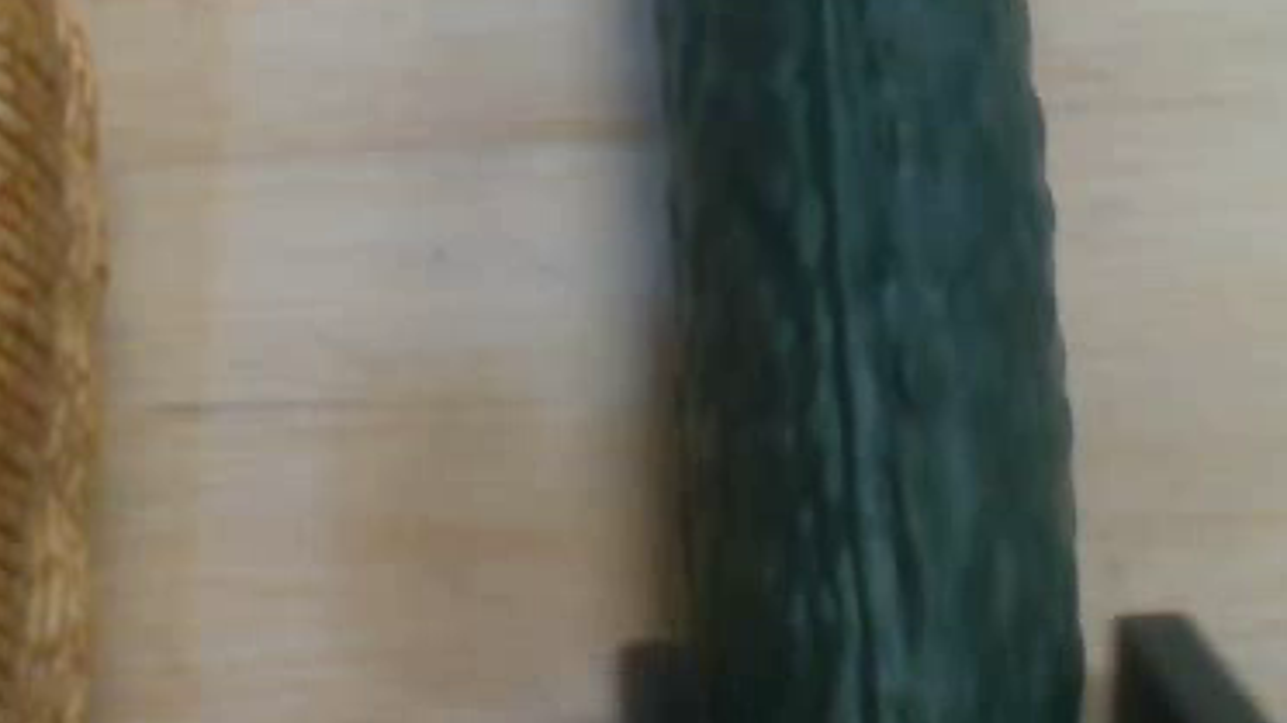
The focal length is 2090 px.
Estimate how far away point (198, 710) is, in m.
0.239
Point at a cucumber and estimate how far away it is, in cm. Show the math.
Position in the image: (863, 257)
Opposite edges: (673, 330), (1056, 307)
Size in the image = sqrt((1056 - 673)^2 + (330 - 307)^2) = 384 px
Actual size ≈ 3.6 cm
Depth = focal length * actual size / size in the image = 2090 * 3.6 / 384 = 19.6 cm
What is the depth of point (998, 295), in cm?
18.7
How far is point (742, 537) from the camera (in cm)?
18.4
